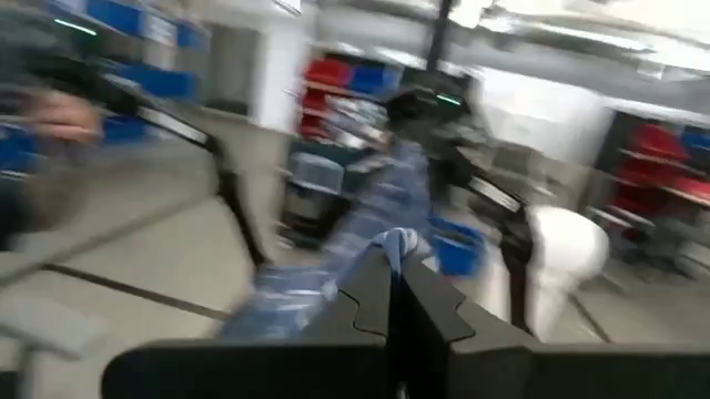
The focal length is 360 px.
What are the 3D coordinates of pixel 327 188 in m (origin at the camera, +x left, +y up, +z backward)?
(0.223, 0.099, -2.762)

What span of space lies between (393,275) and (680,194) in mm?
4905

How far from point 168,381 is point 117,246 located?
295.7 centimetres

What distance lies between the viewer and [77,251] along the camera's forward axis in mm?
2333

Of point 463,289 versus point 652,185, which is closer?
point 463,289

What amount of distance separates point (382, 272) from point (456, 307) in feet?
0.073

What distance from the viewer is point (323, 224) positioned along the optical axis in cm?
298.7

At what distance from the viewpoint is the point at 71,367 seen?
4.860 feet

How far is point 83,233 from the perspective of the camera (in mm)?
2550

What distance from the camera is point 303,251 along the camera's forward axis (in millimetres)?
2903

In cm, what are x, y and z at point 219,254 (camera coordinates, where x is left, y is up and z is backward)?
(101.2, -38.6, -263.2)

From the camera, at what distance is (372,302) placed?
7.0cm

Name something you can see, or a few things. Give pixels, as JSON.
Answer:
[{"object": "shirt", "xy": [391, 237]}]

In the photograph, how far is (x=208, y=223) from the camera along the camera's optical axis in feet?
10.198

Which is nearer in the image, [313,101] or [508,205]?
[508,205]

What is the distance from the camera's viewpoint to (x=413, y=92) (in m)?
0.497

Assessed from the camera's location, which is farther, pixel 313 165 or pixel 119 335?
pixel 313 165

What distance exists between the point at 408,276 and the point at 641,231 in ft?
15.648
